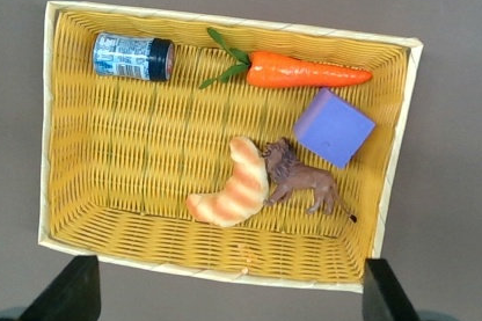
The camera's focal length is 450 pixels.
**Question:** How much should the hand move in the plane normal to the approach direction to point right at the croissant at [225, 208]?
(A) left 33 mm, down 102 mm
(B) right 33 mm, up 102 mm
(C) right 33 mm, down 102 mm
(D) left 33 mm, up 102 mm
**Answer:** (A) left 33 mm, down 102 mm

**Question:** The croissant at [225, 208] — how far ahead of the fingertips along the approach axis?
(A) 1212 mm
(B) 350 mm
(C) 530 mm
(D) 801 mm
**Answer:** (B) 350 mm

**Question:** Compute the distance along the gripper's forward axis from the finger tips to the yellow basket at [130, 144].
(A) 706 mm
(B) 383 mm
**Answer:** (B) 383 mm

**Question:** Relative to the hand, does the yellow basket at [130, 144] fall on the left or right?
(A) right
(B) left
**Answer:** (B) left

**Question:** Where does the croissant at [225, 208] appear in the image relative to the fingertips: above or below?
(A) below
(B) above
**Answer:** (B) above

